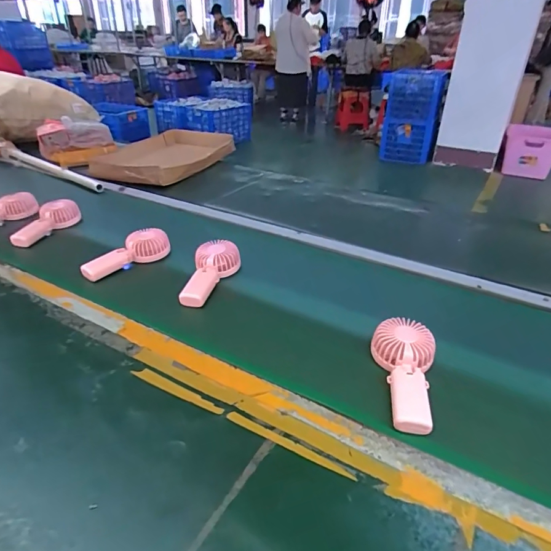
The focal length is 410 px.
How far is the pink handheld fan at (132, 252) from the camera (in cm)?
84.5
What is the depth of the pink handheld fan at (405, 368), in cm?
55.8
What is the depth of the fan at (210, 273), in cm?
77.8
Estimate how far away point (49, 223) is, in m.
0.926
